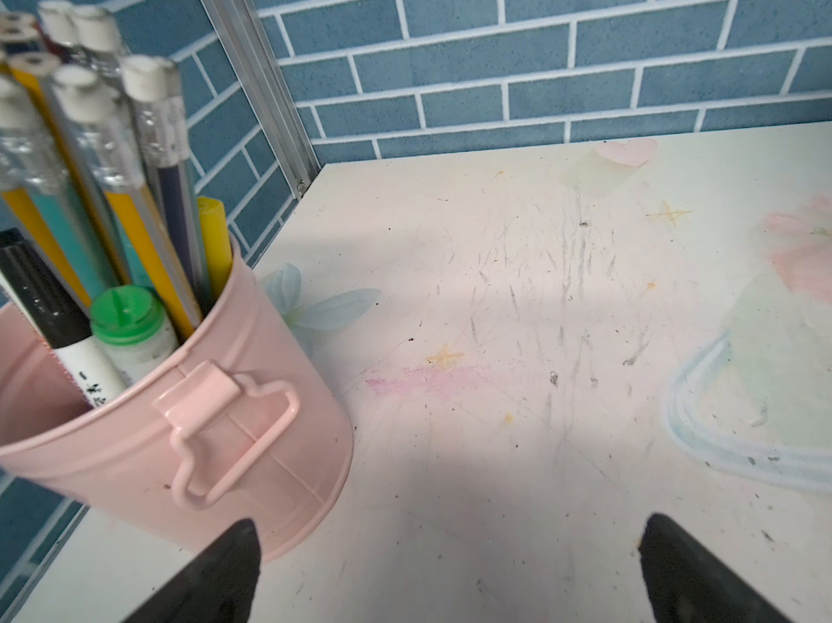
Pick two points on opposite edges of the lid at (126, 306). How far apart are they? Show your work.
Actual size ≈ 1.5 cm
Edges: (123, 285), (132, 344)
Size in pixels = √((132 - 123)² + (344 - 285)²) = 60 px
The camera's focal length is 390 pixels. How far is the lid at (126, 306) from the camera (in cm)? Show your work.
Depth = focal length × actual size / size in pixels = 390 × 1.5 / 60 = 9.8 cm
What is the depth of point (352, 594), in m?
0.17
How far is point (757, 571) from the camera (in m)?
0.15
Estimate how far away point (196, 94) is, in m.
0.36
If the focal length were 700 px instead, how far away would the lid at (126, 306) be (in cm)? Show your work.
Depth = focal length × actual size / size in pixels = 700 × 1.5 / 60 = 17.5 cm
